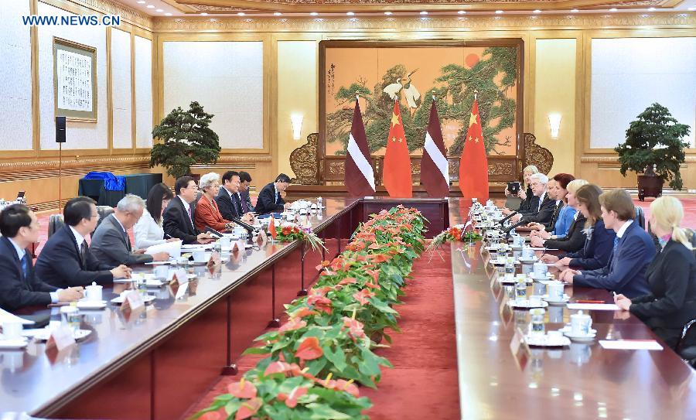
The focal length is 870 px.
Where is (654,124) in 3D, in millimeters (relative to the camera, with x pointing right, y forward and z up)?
(5375, 15164, 1505)

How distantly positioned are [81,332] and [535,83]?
14660mm

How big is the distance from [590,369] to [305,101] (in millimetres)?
14649

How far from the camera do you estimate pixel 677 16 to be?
16344mm

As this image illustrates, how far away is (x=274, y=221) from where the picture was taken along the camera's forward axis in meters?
6.46

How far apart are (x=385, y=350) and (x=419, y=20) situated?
1231cm

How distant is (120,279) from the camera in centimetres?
423

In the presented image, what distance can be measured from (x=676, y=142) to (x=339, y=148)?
6008 millimetres

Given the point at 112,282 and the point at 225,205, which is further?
the point at 225,205

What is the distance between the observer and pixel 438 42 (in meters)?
16.3

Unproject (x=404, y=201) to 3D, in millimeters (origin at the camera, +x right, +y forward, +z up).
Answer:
(748, 11547, 114)

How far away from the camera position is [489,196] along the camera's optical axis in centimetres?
1367

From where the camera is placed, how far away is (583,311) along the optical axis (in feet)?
11.4

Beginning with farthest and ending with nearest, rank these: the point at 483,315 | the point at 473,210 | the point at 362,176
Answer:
1. the point at 362,176
2. the point at 473,210
3. the point at 483,315

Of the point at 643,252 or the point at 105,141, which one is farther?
the point at 105,141

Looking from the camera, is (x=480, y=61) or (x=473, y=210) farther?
(x=480, y=61)

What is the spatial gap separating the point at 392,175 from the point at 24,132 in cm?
519

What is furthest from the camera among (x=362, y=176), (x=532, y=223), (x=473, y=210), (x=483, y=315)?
(x=362, y=176)

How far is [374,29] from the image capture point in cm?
1678

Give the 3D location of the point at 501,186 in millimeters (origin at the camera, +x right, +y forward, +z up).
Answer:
(2595, 14625, 392)

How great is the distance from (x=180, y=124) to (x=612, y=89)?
26.8 ft

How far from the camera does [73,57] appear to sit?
13.3 meters

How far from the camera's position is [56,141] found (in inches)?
465
